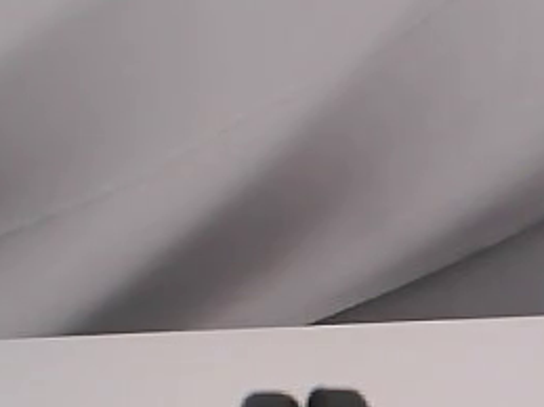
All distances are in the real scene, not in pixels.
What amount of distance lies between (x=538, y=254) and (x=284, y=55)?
22.9cm

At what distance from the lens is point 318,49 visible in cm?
67.3

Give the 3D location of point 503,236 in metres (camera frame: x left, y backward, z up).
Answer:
(-0.162, -0.722, -0.023)

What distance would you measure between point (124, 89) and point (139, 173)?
62 mm

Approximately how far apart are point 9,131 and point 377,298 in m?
0.286

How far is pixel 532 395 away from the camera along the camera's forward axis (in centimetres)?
46.8

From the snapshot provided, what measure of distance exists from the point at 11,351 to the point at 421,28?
32.0cm

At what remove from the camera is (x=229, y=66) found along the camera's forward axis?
0.684 m

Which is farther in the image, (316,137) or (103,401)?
(316,137)

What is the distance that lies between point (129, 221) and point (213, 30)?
0.154 metres

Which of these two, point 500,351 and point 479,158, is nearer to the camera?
point 500,351

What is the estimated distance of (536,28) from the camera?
656mm

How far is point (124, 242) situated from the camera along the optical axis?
74.5 centimetres

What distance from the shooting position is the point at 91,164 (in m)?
0.727

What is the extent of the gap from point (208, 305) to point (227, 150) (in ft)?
0.417

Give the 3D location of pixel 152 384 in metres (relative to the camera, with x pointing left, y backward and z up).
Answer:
(0.062, -0.536, -0.095)

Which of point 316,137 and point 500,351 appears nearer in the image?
point 500,351

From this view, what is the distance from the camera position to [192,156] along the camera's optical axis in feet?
2.343

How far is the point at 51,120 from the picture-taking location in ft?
2.350

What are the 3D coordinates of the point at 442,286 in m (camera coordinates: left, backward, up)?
(-0.123, -0.743, -0.060)

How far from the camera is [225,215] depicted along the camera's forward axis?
72.9cm
